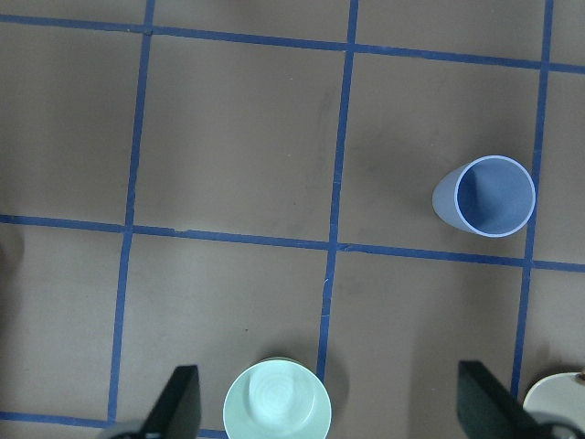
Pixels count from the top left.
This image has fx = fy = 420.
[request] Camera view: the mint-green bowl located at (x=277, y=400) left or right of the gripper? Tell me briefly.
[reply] Left!
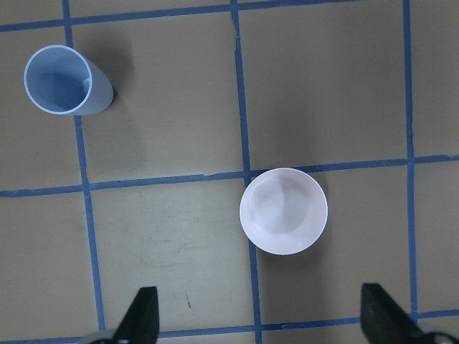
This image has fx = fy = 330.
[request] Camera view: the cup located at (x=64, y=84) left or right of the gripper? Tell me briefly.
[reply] Left!
